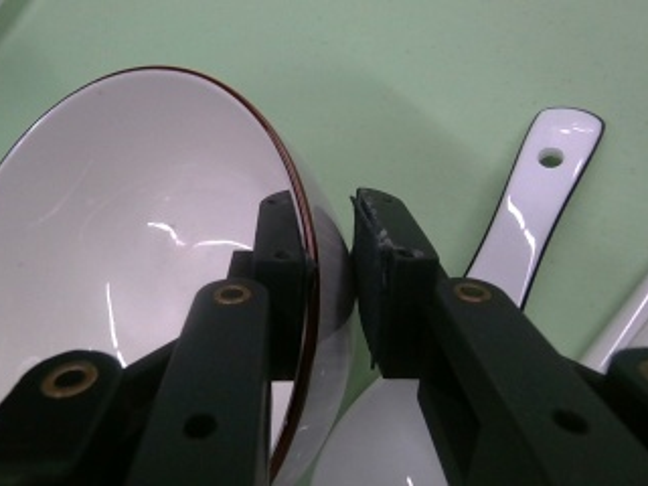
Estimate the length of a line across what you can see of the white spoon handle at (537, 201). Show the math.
Real span ≈ 1.4 cm
Edges: (507, 187), (560, 212)
Span in the image = √((560 - 507)² + (212 - 187)²) = 59 px
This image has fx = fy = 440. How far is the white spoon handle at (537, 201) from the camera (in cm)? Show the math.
Distance = focal length · real span / span in the image = 440 · 1.4 / 59 = 10.4 cm
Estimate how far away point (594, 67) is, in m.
0.122
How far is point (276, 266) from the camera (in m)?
0.079
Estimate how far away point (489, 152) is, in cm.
12.9
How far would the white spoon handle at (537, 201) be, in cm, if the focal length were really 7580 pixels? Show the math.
Distance = focal length · real span / span in the image = 7580 · 1.4 / 59 = 179.9 cm
